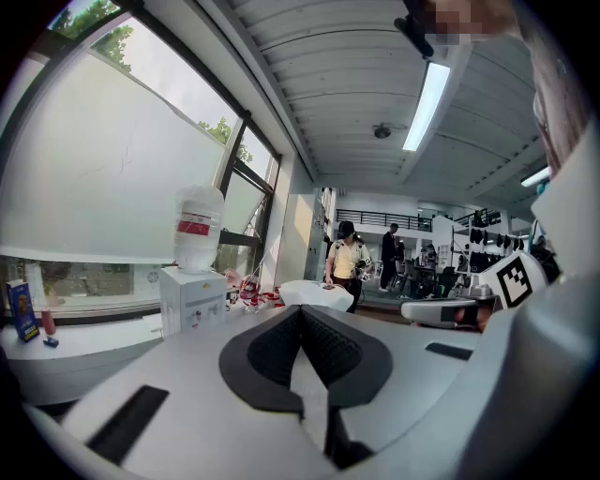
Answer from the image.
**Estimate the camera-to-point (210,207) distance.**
2.1 feet

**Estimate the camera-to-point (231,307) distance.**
4.1 feet

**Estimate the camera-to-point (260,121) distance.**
4.8 feet

